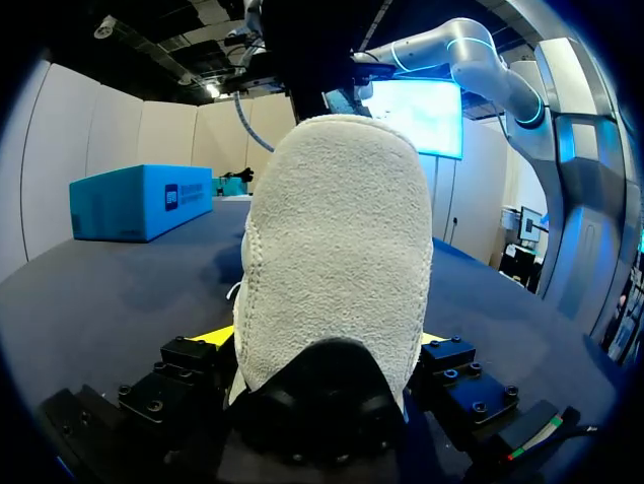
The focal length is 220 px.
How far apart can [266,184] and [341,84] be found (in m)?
0.12

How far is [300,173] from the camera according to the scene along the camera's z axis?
6.3 cm

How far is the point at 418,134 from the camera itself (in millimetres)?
1387

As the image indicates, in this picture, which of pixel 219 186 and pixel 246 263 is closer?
pixel 246 263

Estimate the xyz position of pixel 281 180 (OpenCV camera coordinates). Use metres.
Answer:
(-0.012, -0.019, 0.063)

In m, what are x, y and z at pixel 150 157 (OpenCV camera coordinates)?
(-1.943, -0.975, 1.719)

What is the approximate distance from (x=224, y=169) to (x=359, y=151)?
269.0 cm

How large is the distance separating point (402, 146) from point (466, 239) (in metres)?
2.72

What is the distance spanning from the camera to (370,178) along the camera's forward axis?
0.203 ft

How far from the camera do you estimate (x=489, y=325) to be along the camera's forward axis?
0.513 ft

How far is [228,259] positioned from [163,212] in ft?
0.73

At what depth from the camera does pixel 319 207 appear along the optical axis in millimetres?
62

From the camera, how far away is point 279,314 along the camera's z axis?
0.06 meters

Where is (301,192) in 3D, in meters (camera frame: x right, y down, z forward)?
(-0.006, -0.015, 0.062)

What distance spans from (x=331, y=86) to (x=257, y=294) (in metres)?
0.14

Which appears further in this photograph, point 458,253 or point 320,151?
point 458,253

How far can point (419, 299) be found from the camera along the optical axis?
0.06m

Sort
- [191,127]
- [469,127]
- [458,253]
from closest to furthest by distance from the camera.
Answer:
[458,253], [469,127], [191,127]

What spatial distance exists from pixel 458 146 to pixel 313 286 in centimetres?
169.7

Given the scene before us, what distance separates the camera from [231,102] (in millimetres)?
2091

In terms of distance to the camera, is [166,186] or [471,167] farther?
[471,167]

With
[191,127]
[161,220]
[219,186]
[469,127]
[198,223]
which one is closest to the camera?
[161,220]

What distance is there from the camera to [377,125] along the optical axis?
2.54 inches
